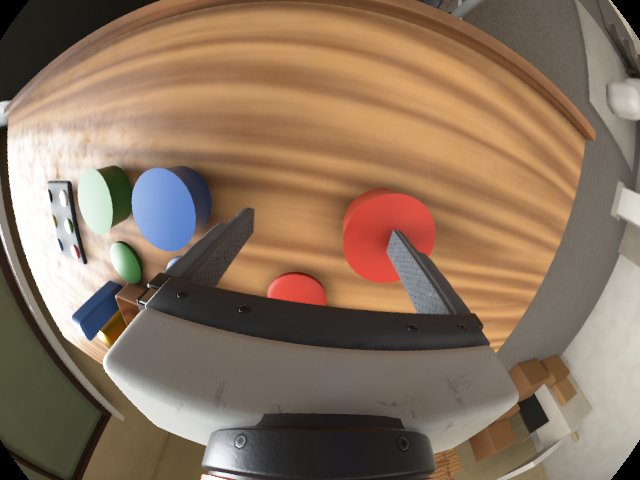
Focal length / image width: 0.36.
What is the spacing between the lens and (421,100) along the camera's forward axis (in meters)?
0.203

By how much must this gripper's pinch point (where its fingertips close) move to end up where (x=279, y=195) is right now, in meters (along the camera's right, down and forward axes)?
(-0.049, -0.042, 0.043)

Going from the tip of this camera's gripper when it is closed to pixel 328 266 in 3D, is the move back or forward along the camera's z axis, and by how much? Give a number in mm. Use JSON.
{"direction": "forward", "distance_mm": 79}

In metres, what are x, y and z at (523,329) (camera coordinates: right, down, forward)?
(2.111, 0.928, 1.553)

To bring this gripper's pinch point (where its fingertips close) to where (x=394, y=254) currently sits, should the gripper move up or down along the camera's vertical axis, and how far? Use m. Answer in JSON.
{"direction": "down", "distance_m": 0.021}

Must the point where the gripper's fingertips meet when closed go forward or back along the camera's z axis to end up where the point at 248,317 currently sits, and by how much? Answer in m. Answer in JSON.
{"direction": "back", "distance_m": 0.141}

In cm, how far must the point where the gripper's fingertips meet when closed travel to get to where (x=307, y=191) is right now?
6.4

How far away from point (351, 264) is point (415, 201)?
8.9cm

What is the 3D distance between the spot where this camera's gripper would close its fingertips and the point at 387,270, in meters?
0.083

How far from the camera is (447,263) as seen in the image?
0.284 m

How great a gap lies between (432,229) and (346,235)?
0.089m

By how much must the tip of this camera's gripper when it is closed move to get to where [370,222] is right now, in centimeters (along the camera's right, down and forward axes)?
(4.5, -0.8, 0.2)

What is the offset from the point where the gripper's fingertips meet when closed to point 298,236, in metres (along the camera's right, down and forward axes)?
(-0.028, 0.004, 0.063)

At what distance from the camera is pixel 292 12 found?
0.530 ft

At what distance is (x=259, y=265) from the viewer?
0.289 m

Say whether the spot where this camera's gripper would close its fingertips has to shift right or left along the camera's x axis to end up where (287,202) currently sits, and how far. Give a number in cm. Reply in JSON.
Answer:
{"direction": "left", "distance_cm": 4.0}

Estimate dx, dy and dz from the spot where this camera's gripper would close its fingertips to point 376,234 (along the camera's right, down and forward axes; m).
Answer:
(0.052, 0.003, 0.007)

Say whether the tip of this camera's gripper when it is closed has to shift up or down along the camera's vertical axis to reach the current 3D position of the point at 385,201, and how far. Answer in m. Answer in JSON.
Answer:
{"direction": "up", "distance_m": 0.027}

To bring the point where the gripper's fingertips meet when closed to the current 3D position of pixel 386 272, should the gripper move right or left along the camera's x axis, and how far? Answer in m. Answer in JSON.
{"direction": "right", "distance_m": 0.068}

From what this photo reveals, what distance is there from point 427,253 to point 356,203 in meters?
0.093
